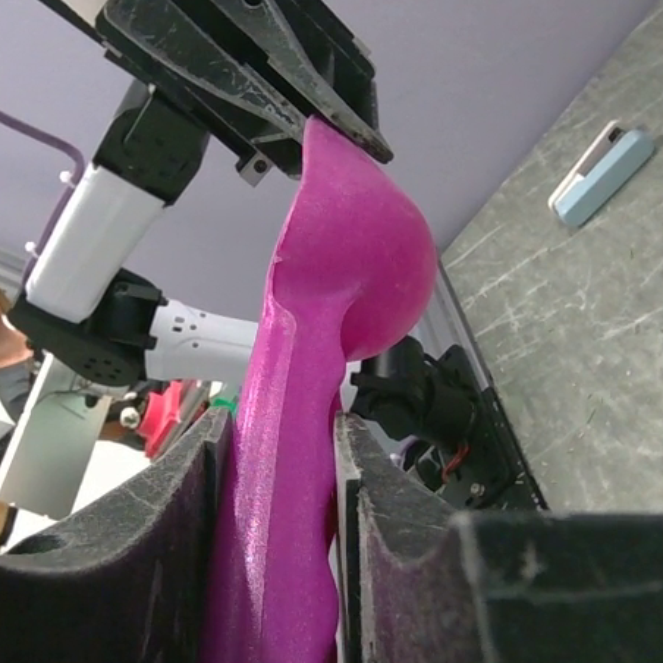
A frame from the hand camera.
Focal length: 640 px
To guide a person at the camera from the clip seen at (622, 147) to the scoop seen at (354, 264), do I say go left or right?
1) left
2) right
1
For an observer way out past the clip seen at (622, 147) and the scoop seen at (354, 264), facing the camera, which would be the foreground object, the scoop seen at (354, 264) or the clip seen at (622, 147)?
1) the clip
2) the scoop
1
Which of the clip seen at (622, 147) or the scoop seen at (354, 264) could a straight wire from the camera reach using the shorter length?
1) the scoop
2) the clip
1
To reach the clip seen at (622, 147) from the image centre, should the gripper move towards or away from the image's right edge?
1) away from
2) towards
2
